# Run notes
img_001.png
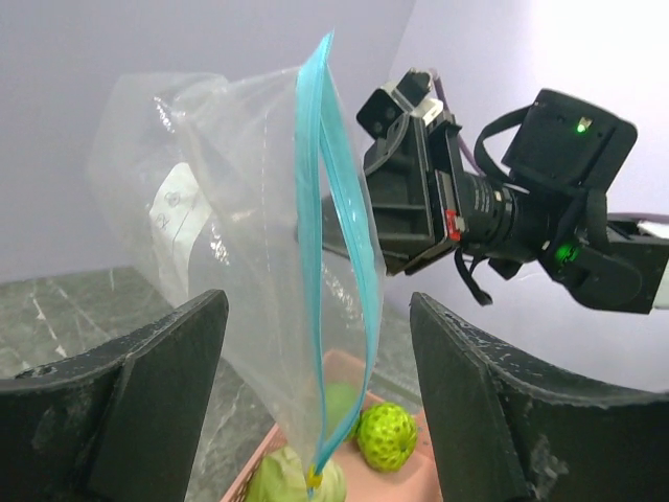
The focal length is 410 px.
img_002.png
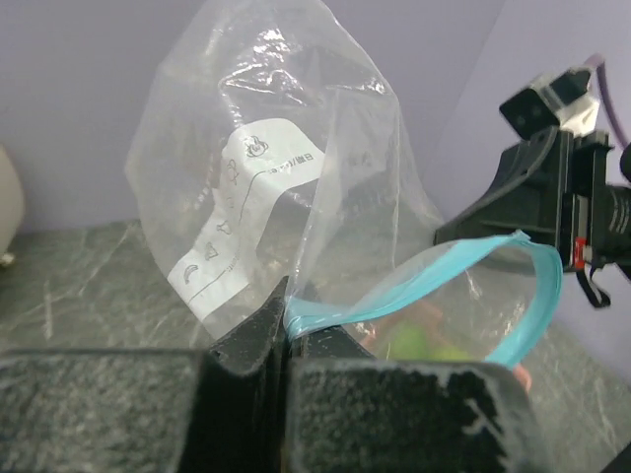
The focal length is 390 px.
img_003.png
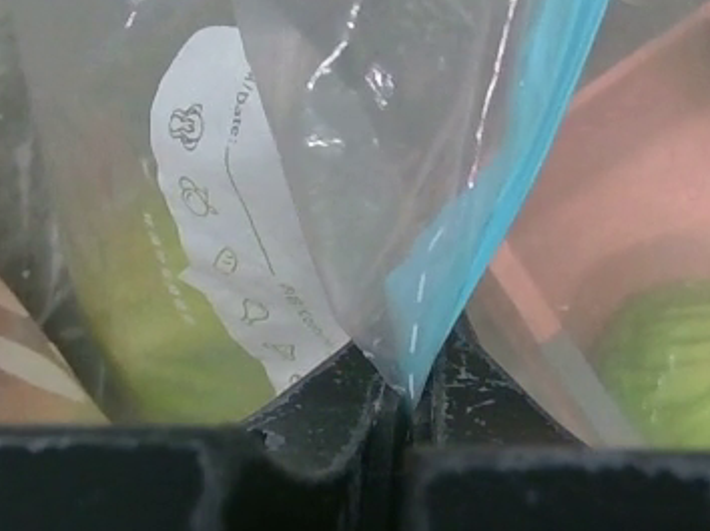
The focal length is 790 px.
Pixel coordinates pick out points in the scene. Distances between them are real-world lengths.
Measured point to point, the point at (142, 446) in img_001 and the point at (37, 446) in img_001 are 3.4 cm apart.
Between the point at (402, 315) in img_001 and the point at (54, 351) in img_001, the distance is 63.2 cm.
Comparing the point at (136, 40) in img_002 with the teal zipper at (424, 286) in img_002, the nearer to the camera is the teal zipper at (424, 286) in img_002.
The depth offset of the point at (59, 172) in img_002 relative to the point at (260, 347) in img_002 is 51.4 cm.
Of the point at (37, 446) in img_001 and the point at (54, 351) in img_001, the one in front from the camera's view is the point at (37, 446) in img_001.
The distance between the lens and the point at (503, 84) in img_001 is 75.1 cm.
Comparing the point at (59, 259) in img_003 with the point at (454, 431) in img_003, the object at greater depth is the point at (59, 259) in img_003.
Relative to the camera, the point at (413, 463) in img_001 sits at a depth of 53.2 cm.
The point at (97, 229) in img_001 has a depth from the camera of 63.9 cm.
